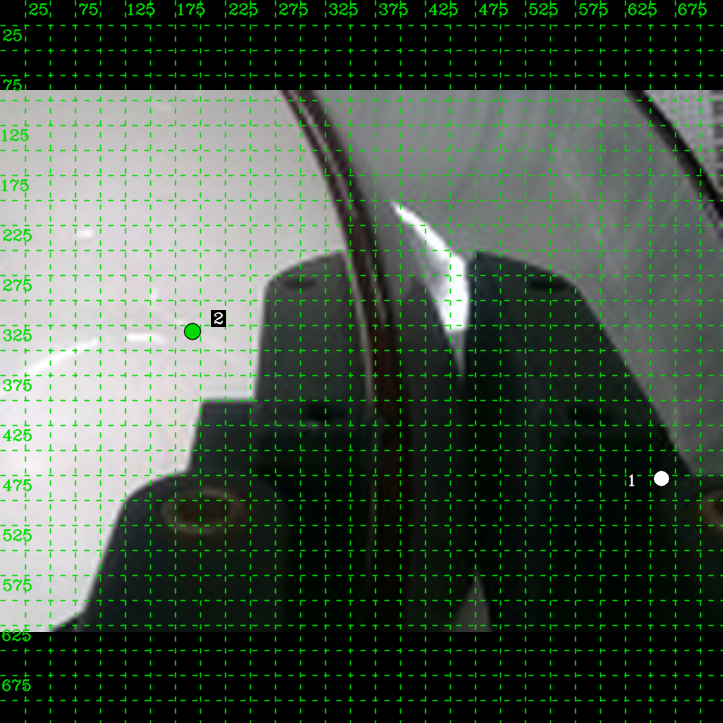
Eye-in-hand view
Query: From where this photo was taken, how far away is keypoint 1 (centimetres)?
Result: 7.6
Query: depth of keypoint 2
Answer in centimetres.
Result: 17.1
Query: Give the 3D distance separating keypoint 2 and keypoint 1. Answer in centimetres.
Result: 10.7
